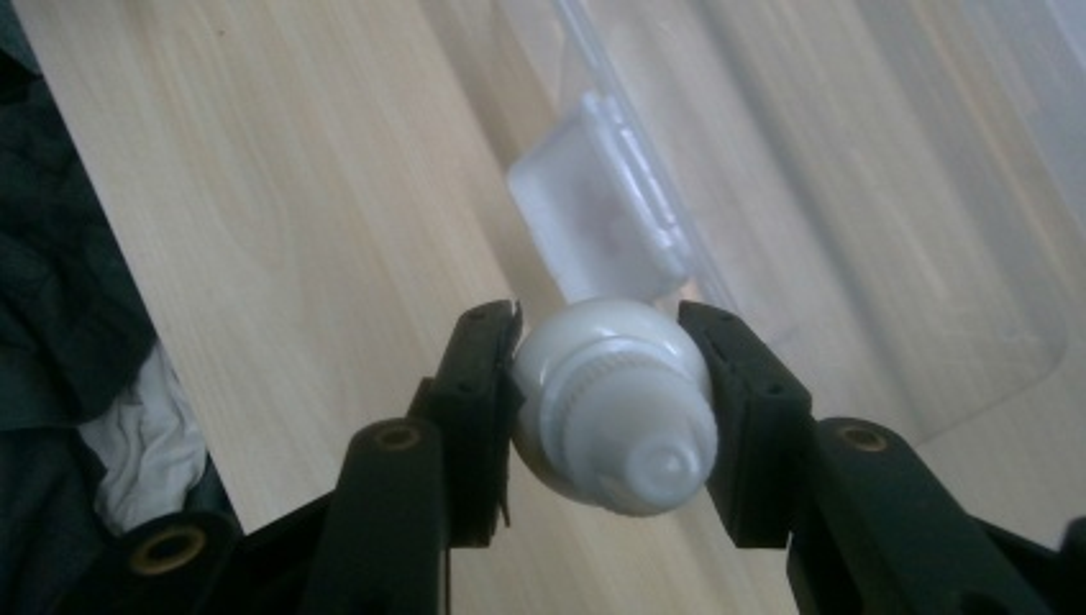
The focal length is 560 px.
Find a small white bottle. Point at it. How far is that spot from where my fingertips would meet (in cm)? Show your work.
Where the fingertips would meet: at (585, 350), depth ~ 11.2 cm
Small white bottle: at (615, 426), depth ~ 7.2 cm
Ahead = object depth - fingertip depth = 7.2 - 11.2 = -4.0 cm
Right of the fingertips ~ 0.1 cm
Down from the fingertips ~ 0.7 cm
Total distance = sqrt(ahead**2 + right**2 + down**2) = sqrt((-4.0)**2 + 0.1**2 + 0.7**2) = 4.1 cm
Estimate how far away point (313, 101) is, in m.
0.261
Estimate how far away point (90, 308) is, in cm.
31.8
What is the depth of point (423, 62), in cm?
26.3
